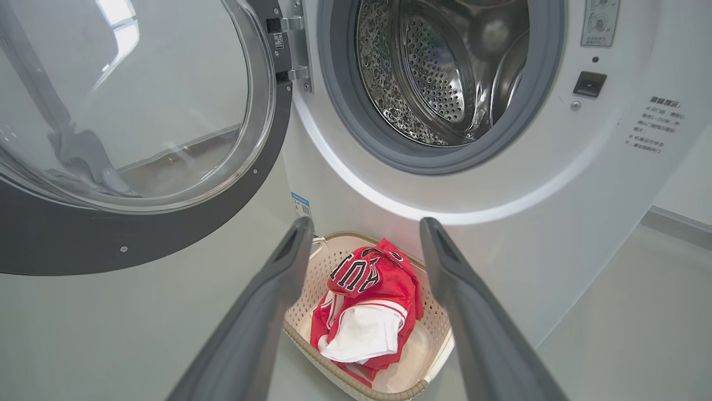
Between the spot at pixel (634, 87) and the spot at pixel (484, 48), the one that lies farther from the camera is the spot at pixel (484, 48).
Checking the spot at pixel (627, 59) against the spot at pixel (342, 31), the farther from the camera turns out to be the spot at pixel (342, 31).
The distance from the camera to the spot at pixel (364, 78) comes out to 47.5cm.
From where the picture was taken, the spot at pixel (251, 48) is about 37.7cm away.
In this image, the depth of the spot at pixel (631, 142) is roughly 23.2cm.
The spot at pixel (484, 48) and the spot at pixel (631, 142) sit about 43.9cm from each other.
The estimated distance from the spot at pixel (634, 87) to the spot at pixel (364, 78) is 35.7cm.
